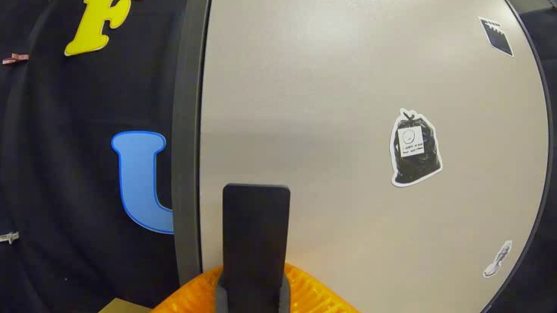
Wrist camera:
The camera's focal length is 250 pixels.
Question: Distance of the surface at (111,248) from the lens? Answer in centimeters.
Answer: 56.0 centimeters

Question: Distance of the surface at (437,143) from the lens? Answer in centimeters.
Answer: 14.2 centimeters

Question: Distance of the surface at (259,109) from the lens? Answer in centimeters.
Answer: 13.5 centimeters

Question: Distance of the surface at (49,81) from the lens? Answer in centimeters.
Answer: 49.7 centimeters

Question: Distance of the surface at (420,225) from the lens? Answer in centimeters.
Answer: 14.5 centimeters

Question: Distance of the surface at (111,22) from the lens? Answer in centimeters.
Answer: 52.5 centimeters

